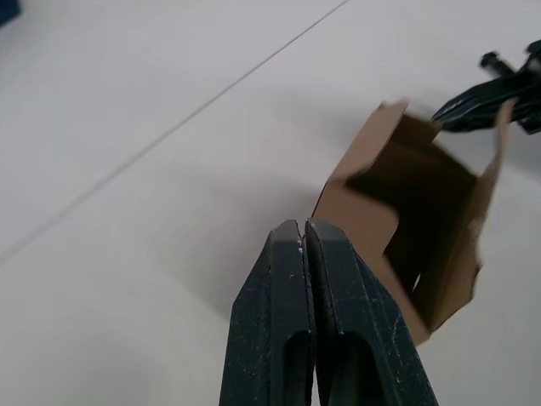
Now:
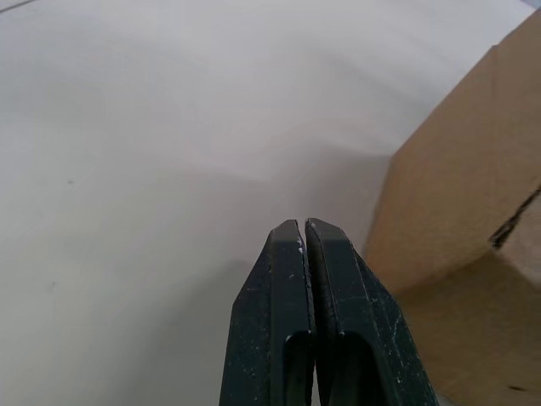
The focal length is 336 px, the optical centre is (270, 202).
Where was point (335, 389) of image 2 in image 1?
on the gripper
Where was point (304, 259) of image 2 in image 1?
on the gripper
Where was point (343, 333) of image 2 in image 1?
on the gripper
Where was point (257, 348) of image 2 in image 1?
on the gripper
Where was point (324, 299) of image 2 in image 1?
on the gripper
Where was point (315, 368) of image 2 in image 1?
on the gripper
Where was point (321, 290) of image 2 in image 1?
on the gripper
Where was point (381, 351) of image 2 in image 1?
on the gripper
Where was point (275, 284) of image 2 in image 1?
on the gripper
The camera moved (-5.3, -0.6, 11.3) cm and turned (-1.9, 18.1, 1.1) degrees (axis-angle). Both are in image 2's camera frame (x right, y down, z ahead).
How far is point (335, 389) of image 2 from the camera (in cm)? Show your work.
In image 1: it moves with the camera, so can't triangulate
Depth by eye ≈ 6.1 cm
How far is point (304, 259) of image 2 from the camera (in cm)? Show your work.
In image 1: it moves with the camera, so can't triangulate
Depth by eye ≈ 7.2 cm
